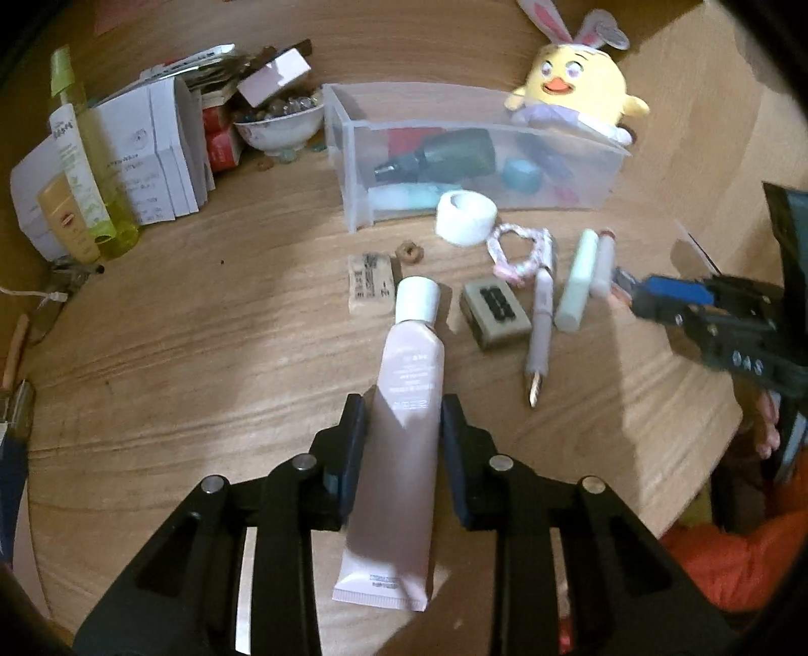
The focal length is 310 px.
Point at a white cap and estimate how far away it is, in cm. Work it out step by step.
Location: (416, 294)
Endpoints: (396, 299), (438, 301)
Apparent size = √((438 - 396)² + (301 - 299)²) = 42 px
True size ≈ 2.1 cm
Depth = focal length · true size / apparent size = 310 · 2.1 / 42 = 15.5 cm
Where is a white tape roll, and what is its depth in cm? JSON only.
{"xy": [467, 215], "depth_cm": 18.2}
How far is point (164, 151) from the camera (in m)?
0.163
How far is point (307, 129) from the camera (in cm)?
26.5
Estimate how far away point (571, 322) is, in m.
0.155
